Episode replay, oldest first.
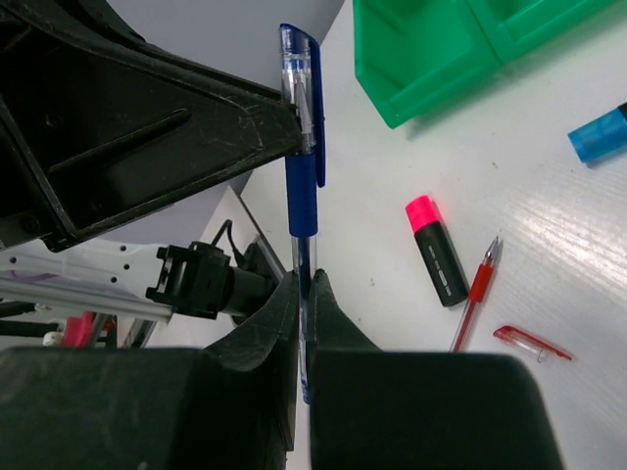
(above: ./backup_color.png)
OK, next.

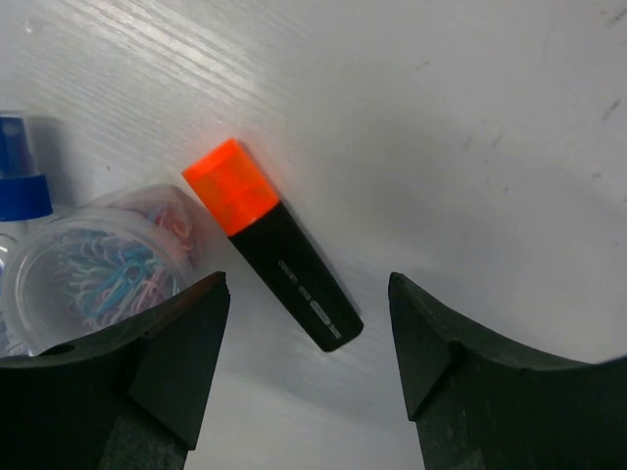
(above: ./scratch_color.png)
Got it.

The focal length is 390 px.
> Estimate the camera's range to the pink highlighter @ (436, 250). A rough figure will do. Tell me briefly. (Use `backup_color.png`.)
Close to 33 centimetres.
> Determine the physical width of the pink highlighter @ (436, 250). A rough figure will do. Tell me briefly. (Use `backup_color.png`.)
3 centimetres wide.
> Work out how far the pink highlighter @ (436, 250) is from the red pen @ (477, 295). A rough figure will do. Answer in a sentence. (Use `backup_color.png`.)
I'd say 5 centimetres.
